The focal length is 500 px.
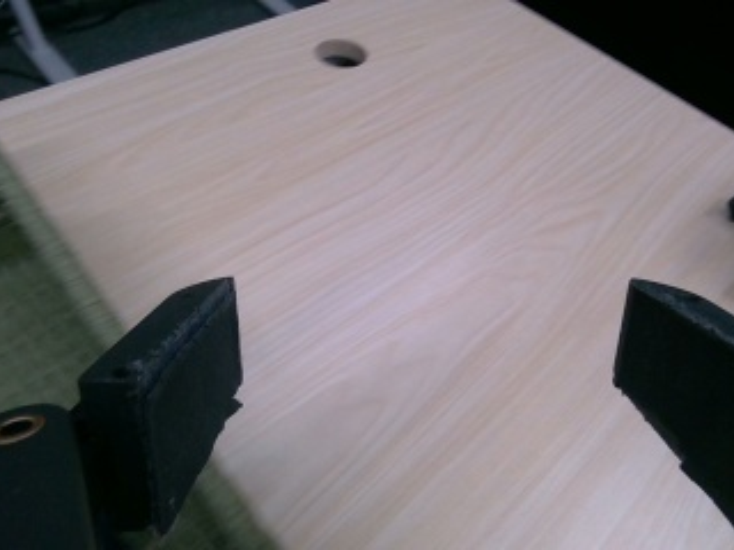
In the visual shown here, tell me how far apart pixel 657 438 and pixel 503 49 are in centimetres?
40.5

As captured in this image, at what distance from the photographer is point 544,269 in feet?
1.139

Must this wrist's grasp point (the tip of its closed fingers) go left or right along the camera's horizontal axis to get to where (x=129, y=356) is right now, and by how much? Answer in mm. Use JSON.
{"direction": "left", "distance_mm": 46}

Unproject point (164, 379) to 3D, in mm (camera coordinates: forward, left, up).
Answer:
(67, 27, -14)

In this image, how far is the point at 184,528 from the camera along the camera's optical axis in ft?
0.751

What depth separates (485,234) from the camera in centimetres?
36.0

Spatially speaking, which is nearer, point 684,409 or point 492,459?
point 684,409

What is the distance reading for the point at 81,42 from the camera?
154.4cm

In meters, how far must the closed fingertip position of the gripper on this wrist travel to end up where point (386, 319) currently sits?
0.198

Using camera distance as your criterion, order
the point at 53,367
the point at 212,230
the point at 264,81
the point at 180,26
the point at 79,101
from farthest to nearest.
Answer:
the point at 180,26, the point at 264,81, the point at 79,101, the point at 212,230, the point at 53,367

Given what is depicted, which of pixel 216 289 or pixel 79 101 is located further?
pixel 79 101

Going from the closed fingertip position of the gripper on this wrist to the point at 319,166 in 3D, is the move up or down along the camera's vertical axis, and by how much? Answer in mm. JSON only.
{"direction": "up", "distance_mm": 90}

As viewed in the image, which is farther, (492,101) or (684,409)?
(492,101)

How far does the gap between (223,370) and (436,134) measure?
369 millimetres

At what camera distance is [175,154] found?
373 mm

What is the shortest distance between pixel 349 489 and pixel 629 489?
15.3 cm

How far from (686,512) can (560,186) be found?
24.4cm

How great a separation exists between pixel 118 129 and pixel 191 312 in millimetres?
362

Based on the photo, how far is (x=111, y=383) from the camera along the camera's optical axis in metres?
0.062

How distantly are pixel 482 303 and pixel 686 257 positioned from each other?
179 millimetres

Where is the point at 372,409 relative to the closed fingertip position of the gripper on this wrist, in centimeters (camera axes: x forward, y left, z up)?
(16.3, 1.1, -6.8)

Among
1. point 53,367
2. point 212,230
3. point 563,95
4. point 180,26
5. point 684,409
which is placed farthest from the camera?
point 180,26

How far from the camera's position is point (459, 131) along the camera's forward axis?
426 millimetres

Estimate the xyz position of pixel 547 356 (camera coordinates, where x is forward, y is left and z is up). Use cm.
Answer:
(30.7, -11.3, -5.1)

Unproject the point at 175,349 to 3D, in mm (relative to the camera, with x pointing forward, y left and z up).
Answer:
(72, 27, -11)

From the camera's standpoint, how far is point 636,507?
26.0cm

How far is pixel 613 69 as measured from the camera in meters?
0.516
